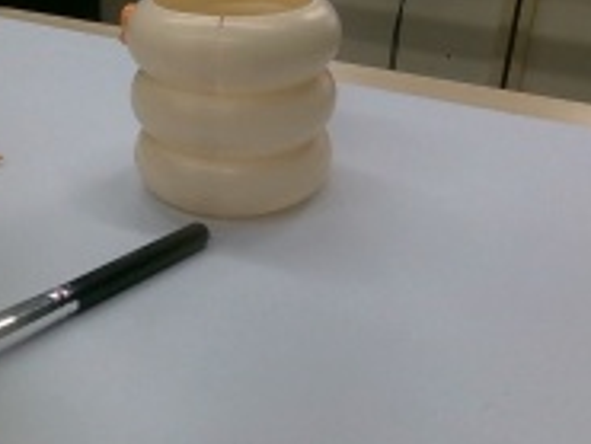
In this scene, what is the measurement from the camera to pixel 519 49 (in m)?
1.52

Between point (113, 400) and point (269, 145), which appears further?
point (269, 145)

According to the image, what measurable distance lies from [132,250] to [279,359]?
0.313 feet

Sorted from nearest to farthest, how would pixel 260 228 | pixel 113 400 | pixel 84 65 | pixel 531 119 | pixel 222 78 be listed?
pixel 113 400
pixel 222 78
pixel 260 228
pixel 531 119
pixel 84 65

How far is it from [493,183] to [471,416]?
0.576 ft

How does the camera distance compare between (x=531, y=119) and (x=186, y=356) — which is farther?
(x=531, y=119)

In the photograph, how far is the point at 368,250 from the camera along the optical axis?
323mm

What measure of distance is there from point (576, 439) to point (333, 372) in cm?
8.0

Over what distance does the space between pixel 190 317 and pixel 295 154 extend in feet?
0.33

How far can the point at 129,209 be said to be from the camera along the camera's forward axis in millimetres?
344

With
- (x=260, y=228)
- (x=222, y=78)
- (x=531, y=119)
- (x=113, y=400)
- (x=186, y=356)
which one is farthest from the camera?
(x=531, y=119)

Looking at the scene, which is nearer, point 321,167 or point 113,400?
point 113,400

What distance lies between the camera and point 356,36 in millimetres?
1615

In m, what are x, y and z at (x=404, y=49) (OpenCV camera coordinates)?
(0.242, -0.394, 1.595)

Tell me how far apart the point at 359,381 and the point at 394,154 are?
19.0 centimetres

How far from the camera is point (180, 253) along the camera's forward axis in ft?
1.00

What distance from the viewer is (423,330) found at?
0.909 feet

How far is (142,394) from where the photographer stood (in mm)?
239

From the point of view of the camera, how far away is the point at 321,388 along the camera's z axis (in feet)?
0.81

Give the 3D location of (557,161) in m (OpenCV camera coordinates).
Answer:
(0.148, -0.035, 0.412)

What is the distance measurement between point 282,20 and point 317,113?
49 millimetres

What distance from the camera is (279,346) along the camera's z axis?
265 millimetres

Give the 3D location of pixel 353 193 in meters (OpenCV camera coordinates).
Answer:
(0.029, -0.016, 0.370)
